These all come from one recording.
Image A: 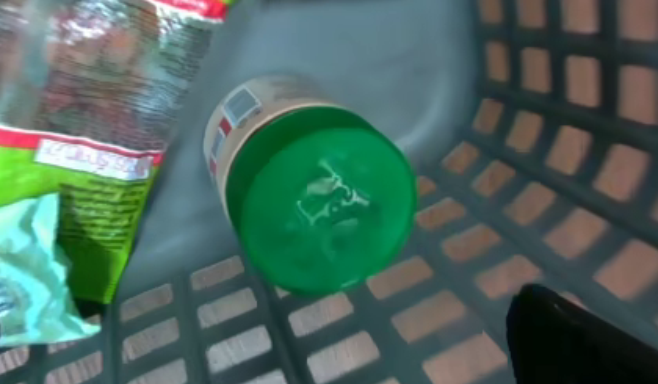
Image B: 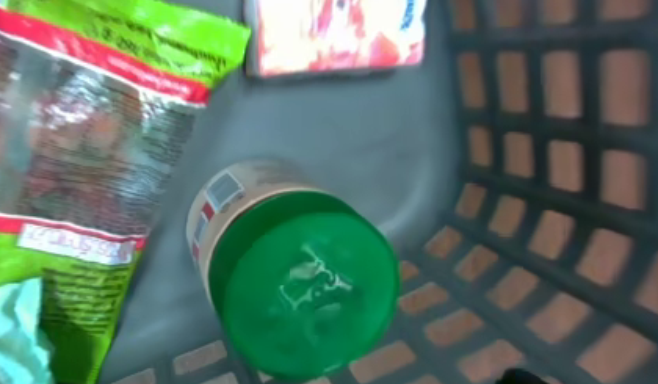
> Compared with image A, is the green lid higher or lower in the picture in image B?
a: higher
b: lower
b
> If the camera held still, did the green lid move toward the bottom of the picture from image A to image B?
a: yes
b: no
a
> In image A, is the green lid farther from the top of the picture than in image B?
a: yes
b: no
b
